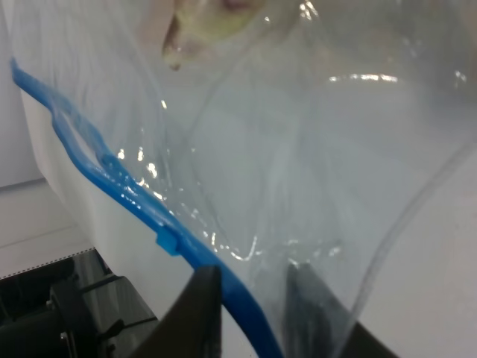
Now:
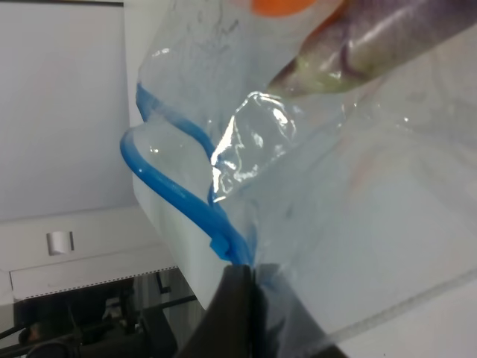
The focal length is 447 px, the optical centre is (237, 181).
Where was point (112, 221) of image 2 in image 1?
[31, 203]
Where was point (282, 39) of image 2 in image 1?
out of view
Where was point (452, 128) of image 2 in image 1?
[301, 16]
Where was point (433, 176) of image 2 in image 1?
[290, 76]
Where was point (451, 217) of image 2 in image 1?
[310, 118]
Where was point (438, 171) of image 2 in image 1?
[294, 70]
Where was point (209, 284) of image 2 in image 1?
[114, 247]
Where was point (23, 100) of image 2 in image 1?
out of view
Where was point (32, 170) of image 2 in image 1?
out of view
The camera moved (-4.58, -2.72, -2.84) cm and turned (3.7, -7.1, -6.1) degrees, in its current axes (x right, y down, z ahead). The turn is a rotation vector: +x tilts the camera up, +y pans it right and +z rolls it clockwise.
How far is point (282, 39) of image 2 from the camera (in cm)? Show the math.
Same point in image 1: out of view, so can't triangulate
Depth ≈ 32.4 cm
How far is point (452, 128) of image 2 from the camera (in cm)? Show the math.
Same point in image 1: (301, 16)
Lens distortion: small
Corrected for the turn = (301, 16) rotated by (-3.7, 7.1, 6.1) degrees = (373, 55)
Shift in x = 373 − 452 = -79 px
Pixels from centre = 373 − 237 = 136 px
Depth = (focal length × move right − pixels from centre × move ahead) ÷ shift = (447 × (-4.58) − 136 × (-2.84)) ÷ (-79) = (-2047.26 − (-386.24)) ÷ (-79) = -1661.02 ÷ (-79) = 21.0 cm
